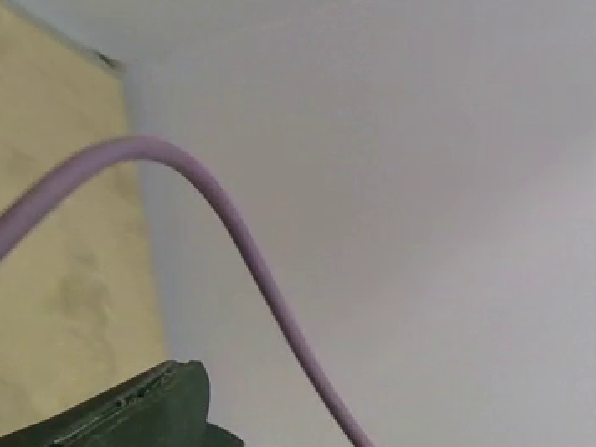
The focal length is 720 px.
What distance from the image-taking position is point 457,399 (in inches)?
31.52

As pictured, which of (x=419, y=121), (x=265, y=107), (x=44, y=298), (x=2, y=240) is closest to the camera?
(x=2, y=240)

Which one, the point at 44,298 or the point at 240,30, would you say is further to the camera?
the point at 240,30

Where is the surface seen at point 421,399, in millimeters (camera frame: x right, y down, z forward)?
(143, 203, 815)

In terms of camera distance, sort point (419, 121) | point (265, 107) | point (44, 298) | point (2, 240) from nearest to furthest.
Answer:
1. point (2, 240)
2. point (44, 298)
3. point (419, 121)
4. point (265, 107)

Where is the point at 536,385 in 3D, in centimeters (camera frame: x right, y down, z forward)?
(26.8, 18.3, 77.2)

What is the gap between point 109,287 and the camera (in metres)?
0.839

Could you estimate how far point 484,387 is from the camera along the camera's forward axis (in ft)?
2.598

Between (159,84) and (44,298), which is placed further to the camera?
(159,84)

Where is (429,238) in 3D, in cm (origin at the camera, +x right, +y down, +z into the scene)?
(15.7, 1.8, 84.4)

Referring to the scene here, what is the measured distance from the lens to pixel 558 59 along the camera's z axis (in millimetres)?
827

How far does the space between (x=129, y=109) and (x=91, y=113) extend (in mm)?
109

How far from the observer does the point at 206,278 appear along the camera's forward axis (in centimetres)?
92.7

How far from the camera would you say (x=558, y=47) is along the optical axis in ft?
2.721

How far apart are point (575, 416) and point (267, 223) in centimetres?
43.4

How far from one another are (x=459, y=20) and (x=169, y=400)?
32.53 inches

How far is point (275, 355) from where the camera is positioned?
0.881m

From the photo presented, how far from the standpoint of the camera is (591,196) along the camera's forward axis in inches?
30.95

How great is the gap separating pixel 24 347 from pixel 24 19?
0.357 meters

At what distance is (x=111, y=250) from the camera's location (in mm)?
859

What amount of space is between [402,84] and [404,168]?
106mm

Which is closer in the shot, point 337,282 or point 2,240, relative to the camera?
point 2,240

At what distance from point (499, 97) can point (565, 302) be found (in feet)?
0.845
